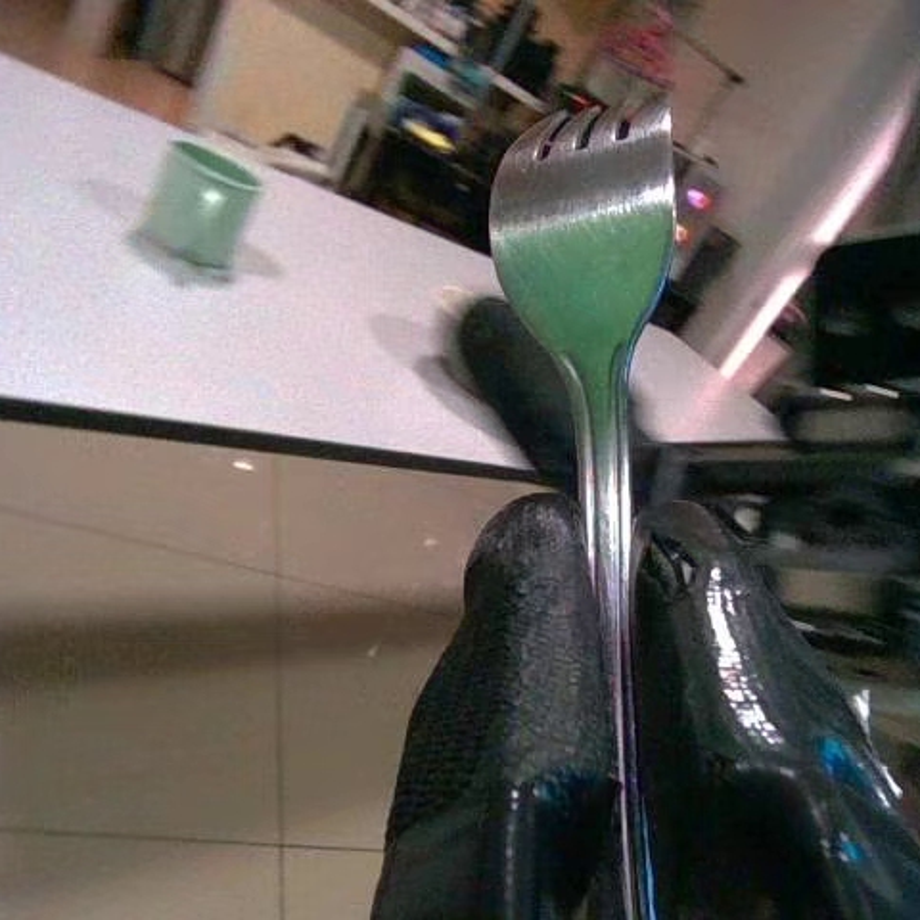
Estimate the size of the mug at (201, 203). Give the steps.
Actual size ≈ 8.3 cm
Opposite edges: (181, 257), (220, 153)
Apparent size = √((220 - 181)² + (257 - 153)²) = 111 px
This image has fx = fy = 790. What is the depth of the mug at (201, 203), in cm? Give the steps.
Distance from the camera = focal length · actual size / apparent size = 790 · 8.3 / 111 = 59.1 cm
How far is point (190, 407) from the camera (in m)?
0.449
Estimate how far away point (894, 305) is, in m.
0.172
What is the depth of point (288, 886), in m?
0.954
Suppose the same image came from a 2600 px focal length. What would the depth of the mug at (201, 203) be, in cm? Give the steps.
Distance from the camera = focal length · actual size / apparent size = 2600 · 8.3 / 111 = 194.4 cm
